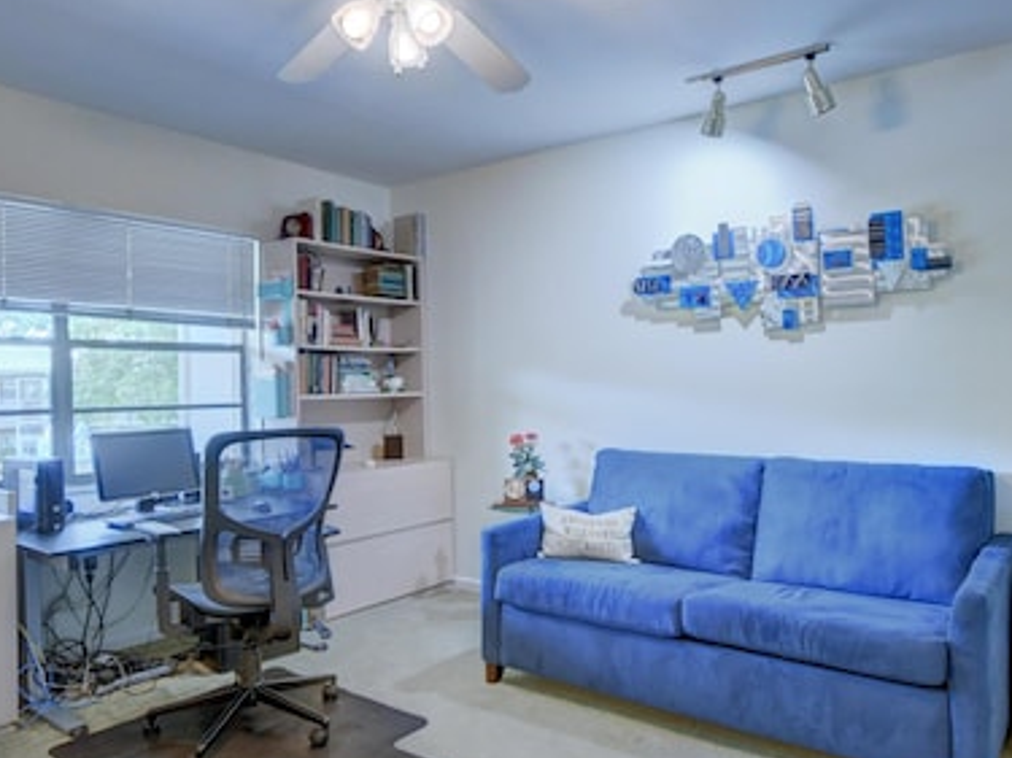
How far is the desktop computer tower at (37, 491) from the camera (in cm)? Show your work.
Endpoints: (38, 458), (38, 534)
Actual span ≈ 30.2 cm
Span in pixels = 534 - 458 = 76 px
Focal length ≈ 780 px
Depth = focal length × actual span / span in pixels = 780 × 30.2 / 76 = 309.9 cm
